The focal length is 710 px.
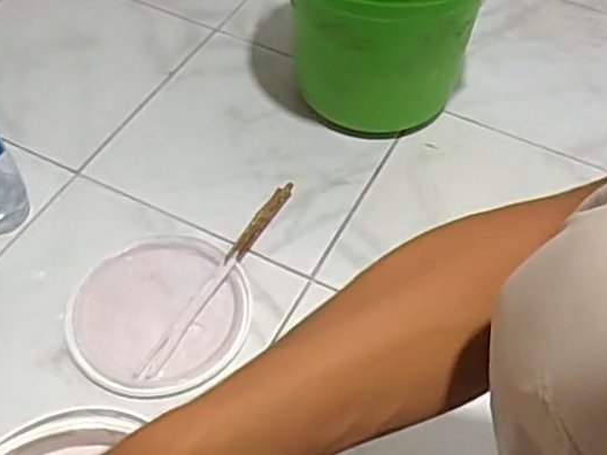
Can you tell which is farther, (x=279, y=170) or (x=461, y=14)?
(x=279, y=170)

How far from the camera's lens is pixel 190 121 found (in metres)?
0.878

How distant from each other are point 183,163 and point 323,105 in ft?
0.591

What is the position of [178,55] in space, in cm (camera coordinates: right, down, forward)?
(-16.6, -22.9, 94.9)

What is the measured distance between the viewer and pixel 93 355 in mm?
663

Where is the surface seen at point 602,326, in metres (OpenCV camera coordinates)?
(0.085, 0.028, 0.201)

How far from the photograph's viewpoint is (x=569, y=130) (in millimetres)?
893

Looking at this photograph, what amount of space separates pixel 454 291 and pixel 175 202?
0.541 m

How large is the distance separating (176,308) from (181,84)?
34.5 centimetres

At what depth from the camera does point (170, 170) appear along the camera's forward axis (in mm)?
832

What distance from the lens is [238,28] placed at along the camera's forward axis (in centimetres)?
99.2

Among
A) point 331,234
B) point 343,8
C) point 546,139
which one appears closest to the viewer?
point 343,8

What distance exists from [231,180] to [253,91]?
0.489 feet

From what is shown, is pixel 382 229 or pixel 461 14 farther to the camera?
pixel 382 229

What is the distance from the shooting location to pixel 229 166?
839 millimetres

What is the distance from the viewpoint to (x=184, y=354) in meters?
0.676

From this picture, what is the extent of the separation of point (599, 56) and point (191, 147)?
1.889 feet

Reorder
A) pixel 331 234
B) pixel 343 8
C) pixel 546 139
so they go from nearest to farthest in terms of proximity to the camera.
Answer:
pixel 343 8 → pixel 331 234 → pixel 546 139

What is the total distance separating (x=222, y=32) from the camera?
989mm

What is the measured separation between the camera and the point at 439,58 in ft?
2.566

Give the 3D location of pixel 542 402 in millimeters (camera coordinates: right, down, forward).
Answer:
(73, 54, 218)

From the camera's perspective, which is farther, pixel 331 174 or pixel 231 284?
pixel 331 174

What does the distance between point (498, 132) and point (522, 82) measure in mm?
103
